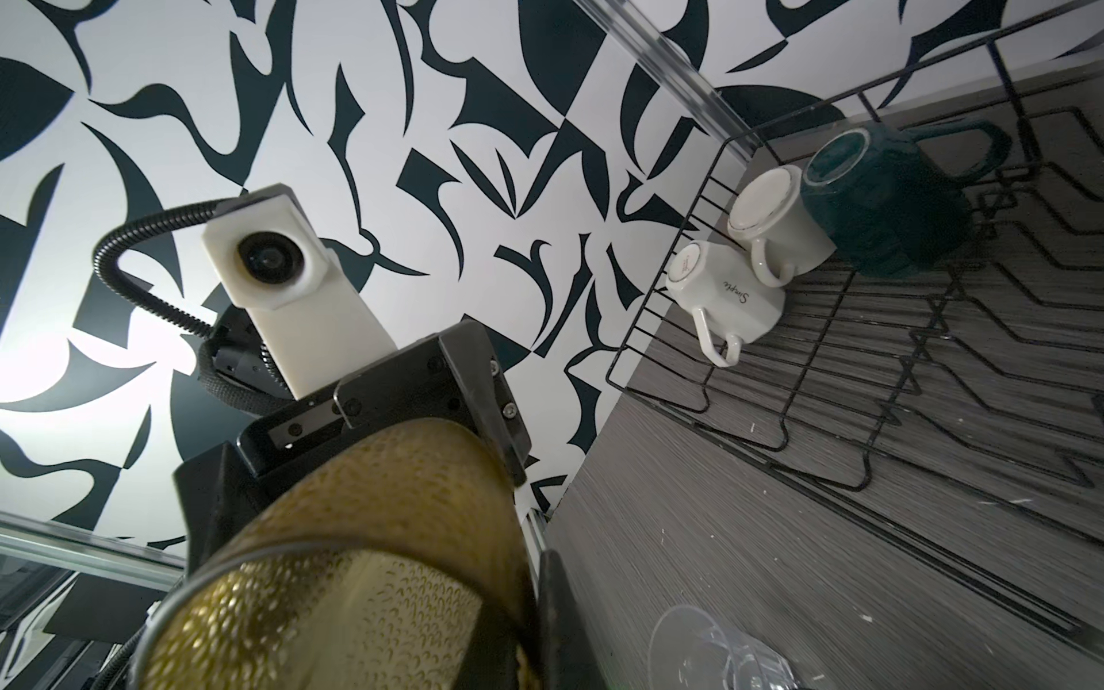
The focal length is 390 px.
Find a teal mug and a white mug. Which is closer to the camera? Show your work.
Teal mug: at (883, 199), depth ≈ 28.7 cm
White mug: at (733, 307), depth ≈ 40.7 cm
Compare the depths: 28.7 < 40.7
Closer to the camera: teal mug
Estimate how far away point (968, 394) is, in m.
0.28
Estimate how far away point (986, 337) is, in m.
0.29
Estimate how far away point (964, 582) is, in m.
0.25
